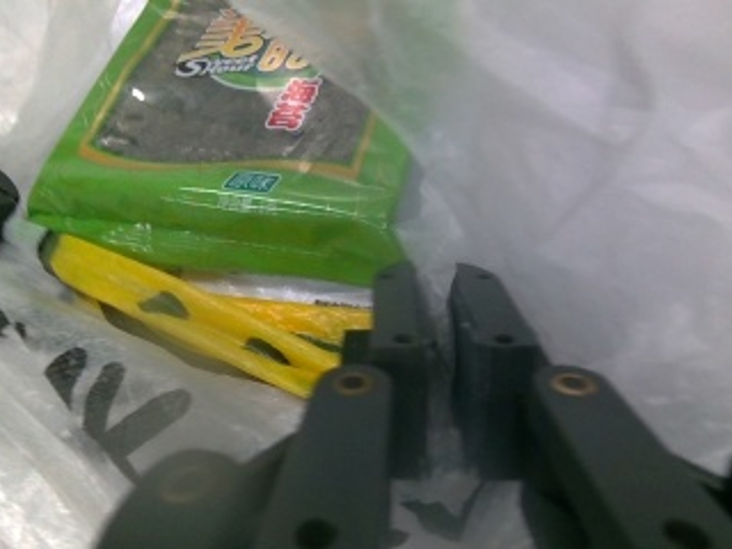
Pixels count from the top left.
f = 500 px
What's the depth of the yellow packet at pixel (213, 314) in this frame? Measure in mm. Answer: 98
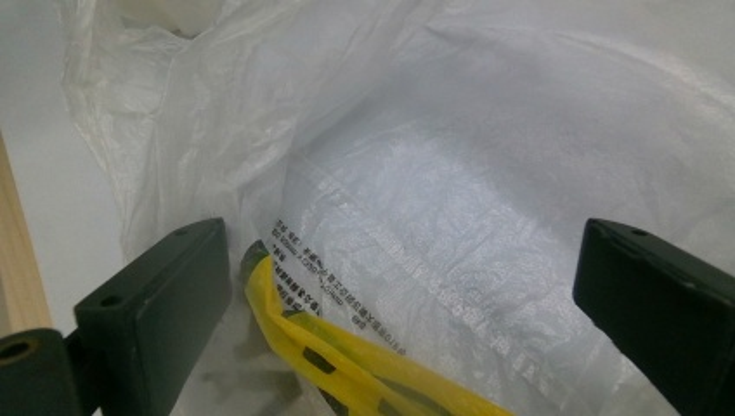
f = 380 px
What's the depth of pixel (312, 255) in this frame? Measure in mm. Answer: 164
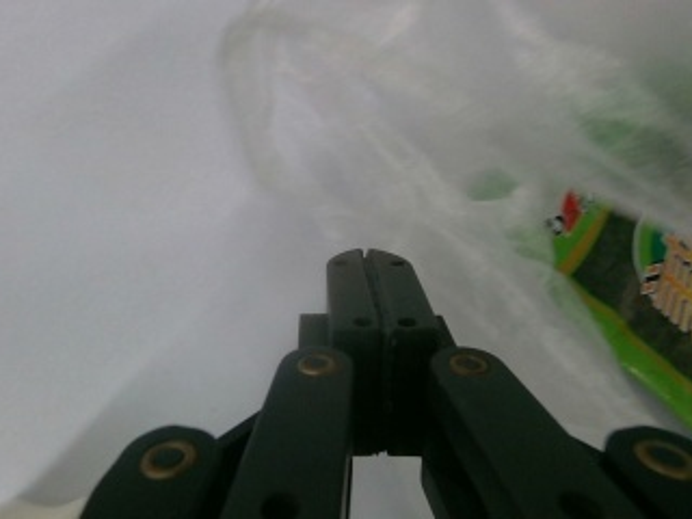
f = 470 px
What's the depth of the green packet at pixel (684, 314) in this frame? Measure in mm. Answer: 156
